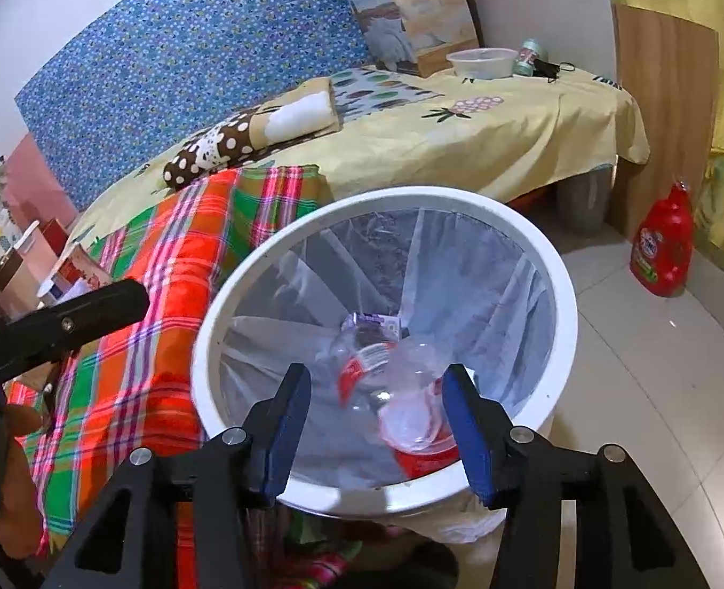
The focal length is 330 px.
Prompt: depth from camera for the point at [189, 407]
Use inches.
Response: It's about 7.3 inches away.

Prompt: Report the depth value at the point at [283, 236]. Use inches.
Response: It's about 10.6 inches away.

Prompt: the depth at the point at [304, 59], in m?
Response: Looks like 1.135 meters.

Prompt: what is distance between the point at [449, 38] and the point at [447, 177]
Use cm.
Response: The distance is about 77.0 centimeters.

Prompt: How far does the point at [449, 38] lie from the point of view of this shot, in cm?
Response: About 86.7 centimeters from the camera.

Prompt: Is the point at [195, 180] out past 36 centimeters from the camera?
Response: yes

